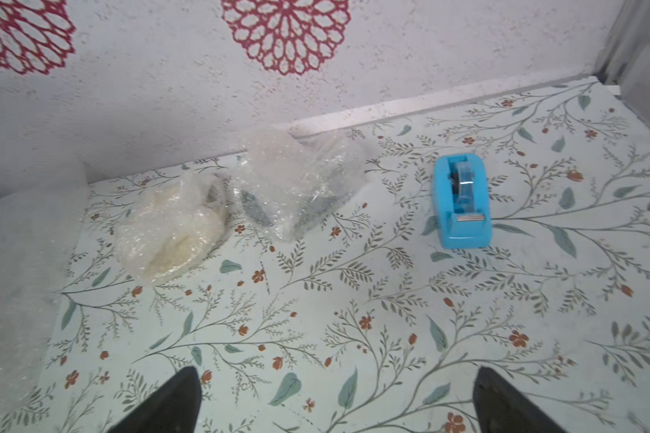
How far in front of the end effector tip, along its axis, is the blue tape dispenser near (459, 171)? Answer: about 23.4 centimetres
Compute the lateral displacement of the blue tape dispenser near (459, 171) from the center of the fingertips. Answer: right by 12.9 centimetres
